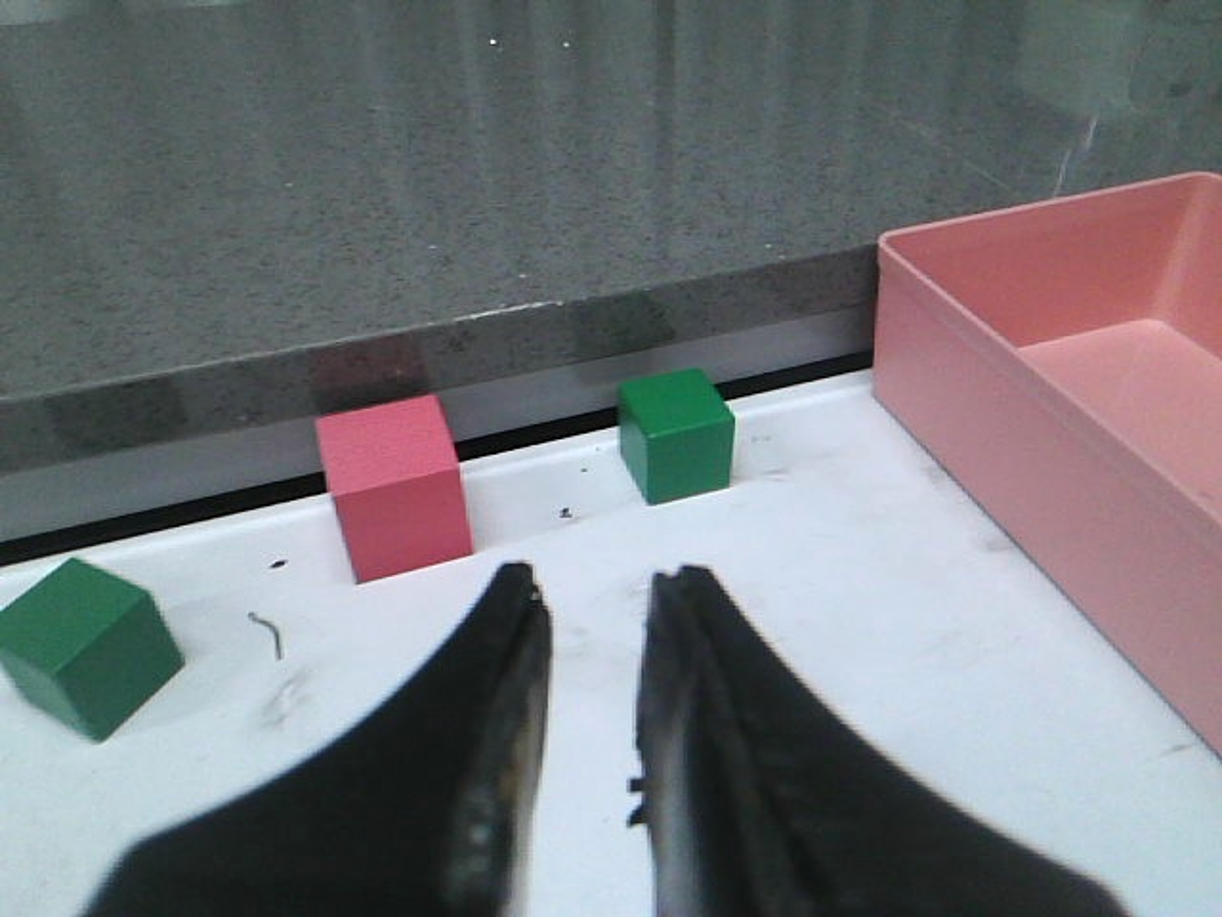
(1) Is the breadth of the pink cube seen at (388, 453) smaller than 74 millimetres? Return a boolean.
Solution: true
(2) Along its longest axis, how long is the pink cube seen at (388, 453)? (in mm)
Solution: Probably 82 millimetres.
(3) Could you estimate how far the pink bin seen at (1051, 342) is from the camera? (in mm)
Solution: 613 millimetres, roughly.
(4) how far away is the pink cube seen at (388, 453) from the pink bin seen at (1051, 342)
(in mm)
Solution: I'd say 432 millimetres.
